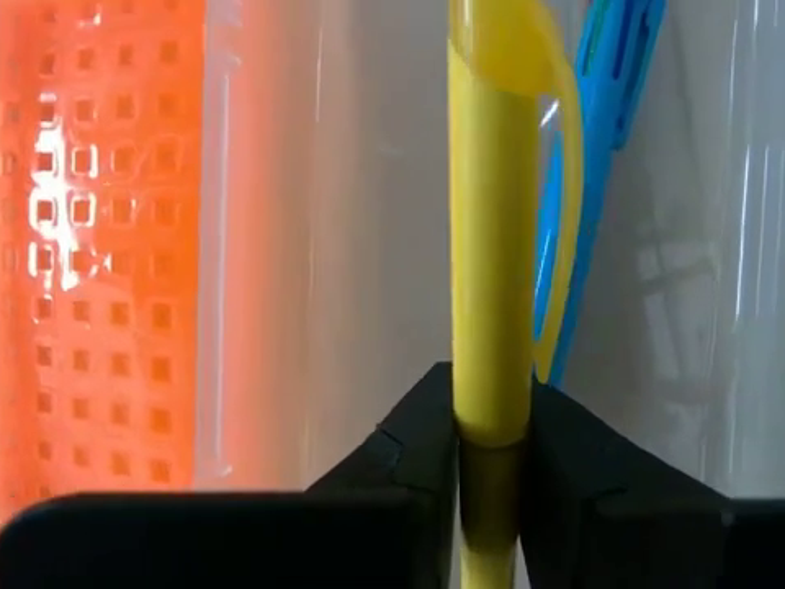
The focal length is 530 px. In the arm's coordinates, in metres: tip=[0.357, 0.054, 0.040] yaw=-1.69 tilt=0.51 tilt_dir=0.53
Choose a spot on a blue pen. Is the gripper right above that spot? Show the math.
Blue pen: at (620, 31)
Where the gripper would land: (517, 376)
Gap right in the picture ≈ 0.028 m
Gap up in the picture ≈ 0.084 m
Picture right, in the arm's axes = (cos(yaw), sin(yaw)) = (cos(-1.69), sin(-1.69)) = (-0.119, -0.993)
Picture up, in the arm's axes = (-sin(yaw), cos(yaw)) = (0.993, -0.119)
Move = gap right × picture right + gap up × picture up = 0.028 × (-0.119, -0.993) + 0.084 × (0.993, -0.119) = (0.080, -0.038) m
Target = tip + move = (0.357, 0.054) + (0.080, -0.038) = (0.437, 0.016) m
Distance to move = √(0.080² + (-0.038)²) = 0.089 m
Lined up (within 0.02 m)? 0.089 ≥ 0.02, so no
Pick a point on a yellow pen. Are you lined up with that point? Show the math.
Yellow pen: at (507, 58)
Where the gripper would land: (517, 376)
Gap right in the picture ≈ 0.015 m
Gap up in the picture ≈ 0.043 m
Picture right, in the arm's axes = (cos(yaw), sin(yaw)) = (cos(-1.69), sin(-1.69)) = (-0.119, -0.993)
Picture up, in the arm's axes = (-sin(yaw), cos(yaw)) = (0.993, -0.119)
Move = gap right × picture right + gap up × picture up = 0.015 × (-0.119, -0.993) + 0.043 × (0.993, -0.119) = (0.041, -0.020) m
Target = tip + move = (0.357, 0.054) + (0.041, -0.020) = (0.398, 0.034) m
Distance to move = √(0.041² + (-0.020)²) = 0.046 m
Lined up (within 0.02 m)? 0.046 ≥ 0.02, so no
